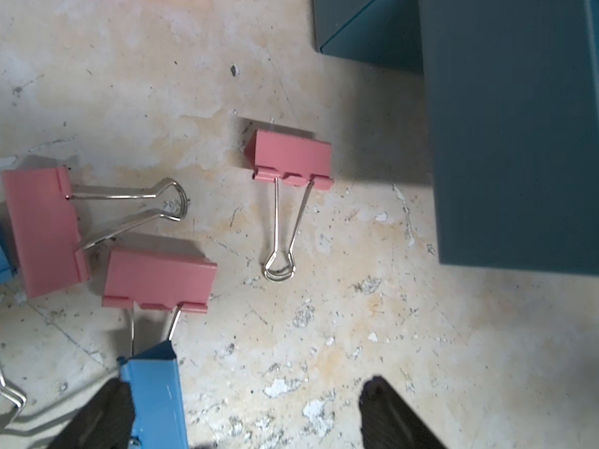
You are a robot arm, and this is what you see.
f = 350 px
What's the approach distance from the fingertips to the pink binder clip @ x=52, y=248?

Around 62 millimeters.

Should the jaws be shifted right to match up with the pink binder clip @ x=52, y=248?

No.

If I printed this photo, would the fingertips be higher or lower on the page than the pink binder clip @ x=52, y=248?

Lower.

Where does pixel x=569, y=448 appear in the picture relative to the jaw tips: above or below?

Below.

